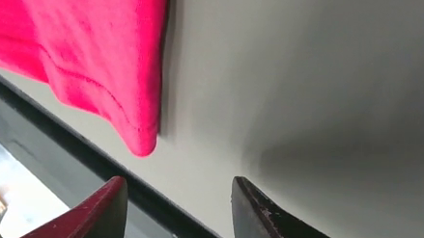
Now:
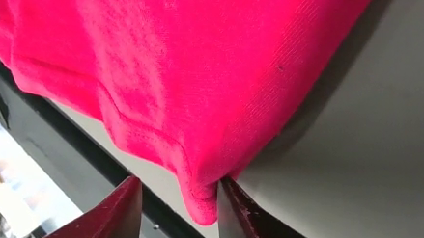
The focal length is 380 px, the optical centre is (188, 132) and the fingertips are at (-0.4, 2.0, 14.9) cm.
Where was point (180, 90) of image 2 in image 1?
[92, 30]
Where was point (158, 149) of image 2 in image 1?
[92, 97]
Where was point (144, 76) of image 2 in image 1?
[66, 25]
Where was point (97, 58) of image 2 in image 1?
[34, 22]
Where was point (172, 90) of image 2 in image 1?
[87, 32]
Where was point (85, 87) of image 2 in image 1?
[29, 52]
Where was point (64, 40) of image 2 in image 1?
[7, 11]
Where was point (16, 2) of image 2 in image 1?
out of view
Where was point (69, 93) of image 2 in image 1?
[16, 59]
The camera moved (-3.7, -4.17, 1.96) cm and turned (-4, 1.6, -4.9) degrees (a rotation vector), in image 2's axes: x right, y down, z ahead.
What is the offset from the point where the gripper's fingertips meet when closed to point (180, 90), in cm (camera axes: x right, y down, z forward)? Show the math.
In image 1: (92, 30)
Lens distortion: small
Without the rotation = (92, 30) rotated by (4, -1.6, 4.9) degrees = (89, -8)
Shift in y = -8 − 90 = -98 px
Pixels from centre = -8 − 132 = -140 px
Depth = (focal length × move down − pixels from centre × move ahead) ÷ shift = (380 × (-4.17) − (-140) × 1.96) ÷ (-98) = (-1584.6 − (-274.4)) ÷ (-98) = -1310.2 ÷ (-98) = 13.4 cm
Right of the camera = (x − centre x) × depth ÷ focal length = (180 − 188) × 13.4 ÷ 380 = -0.3 cm
Down from the camera = (y − centre y) × depth ÷ focal length = (90 − 132) × 13.4 ÷ 380 = -1.5 cm
Offset = (right, down, depth) − fingertips = (-0.3, -1.5, 13.4) − (-0.4, 2.0, 14.9) = (0.1, -3.5, -1.5) cm
Between the fingers? no
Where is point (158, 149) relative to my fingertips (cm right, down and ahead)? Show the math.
In image 1: (92, 97)
Lens distortion: small
Without the rotation = (92, 97) rotated by (4, -1.6, 4.9) degrees = (84, 61)
Shift in y = 61 − 149 = -88 px
Pixels from centre = 61 − 132 = -71 px
Depth = (focal length × move down − pixels from centre × move ahead) ÷ shift = (380 × (-4.17) − (-71) × 1.96) ÷ (-88) = (-1584.6 − (-139.16)) ÷ (-88) = -1445.44 ÷ (-88) = 16.4 cm
Right of the camera = (x − centre x) × depth ÷ focal length = (158 − 188) × 16.4 ÷ 380 = -1.3 cm
Down from the camera = (y − centre y) × depth ÷ focal length = (149 − 132) × 16.4 ÷ 380 = 0.7 cm
Offset = (right, down, depth) − fingertips = (-1.3, 0.7, 16.4) − (-0.4, 2.0, 14.9) = (-0.9, -1.3, 1.5) cm
Between the fingers? no
